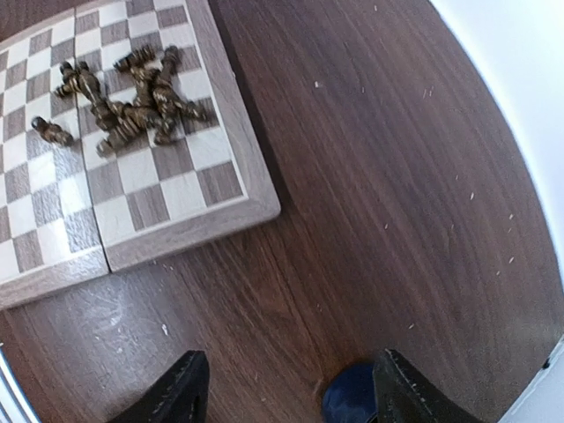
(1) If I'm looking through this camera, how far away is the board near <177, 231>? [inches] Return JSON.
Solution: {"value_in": 8.4}
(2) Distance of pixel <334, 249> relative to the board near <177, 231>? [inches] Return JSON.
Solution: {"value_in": 5.3}
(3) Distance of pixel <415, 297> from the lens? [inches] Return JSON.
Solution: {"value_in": 10.9}
